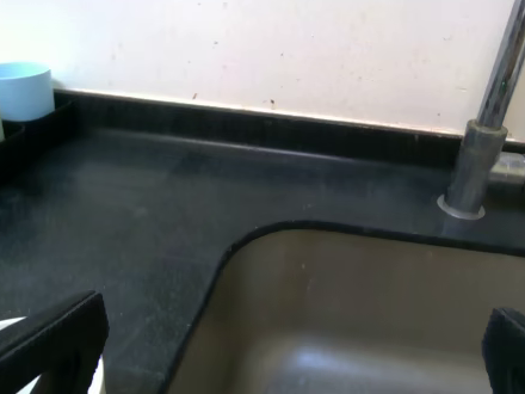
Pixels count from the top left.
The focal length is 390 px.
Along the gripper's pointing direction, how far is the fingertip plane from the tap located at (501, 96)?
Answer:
28.2 centimetres.
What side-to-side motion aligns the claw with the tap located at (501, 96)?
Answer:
18.2 centimetres to the right.
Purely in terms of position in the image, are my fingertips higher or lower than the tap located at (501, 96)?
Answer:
Lower.
